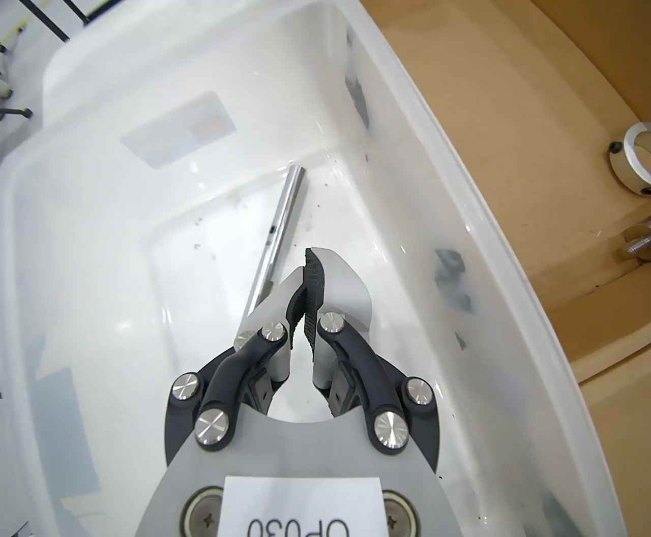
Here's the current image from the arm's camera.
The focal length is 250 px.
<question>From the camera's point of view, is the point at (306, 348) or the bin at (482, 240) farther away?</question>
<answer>point at (306, 348)</answer>
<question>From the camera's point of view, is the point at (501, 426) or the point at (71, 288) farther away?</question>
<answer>point at (71, 288)</answer>
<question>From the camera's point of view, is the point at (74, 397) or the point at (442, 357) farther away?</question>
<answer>point at (74, 397)</answer>
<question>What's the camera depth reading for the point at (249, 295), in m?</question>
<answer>0.181</answer>
